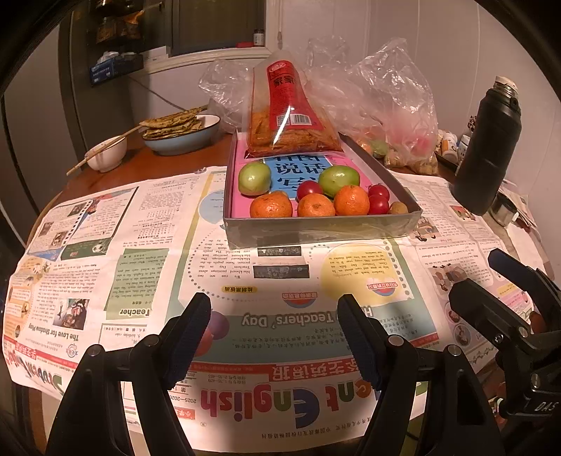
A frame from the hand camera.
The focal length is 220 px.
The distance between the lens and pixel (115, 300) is 16.2 cm.
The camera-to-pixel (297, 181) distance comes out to 29.7 cm.
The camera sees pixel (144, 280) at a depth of 18.2 cm.
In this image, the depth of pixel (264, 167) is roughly 25.4 cm.
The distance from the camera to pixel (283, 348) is 14.8 cm.
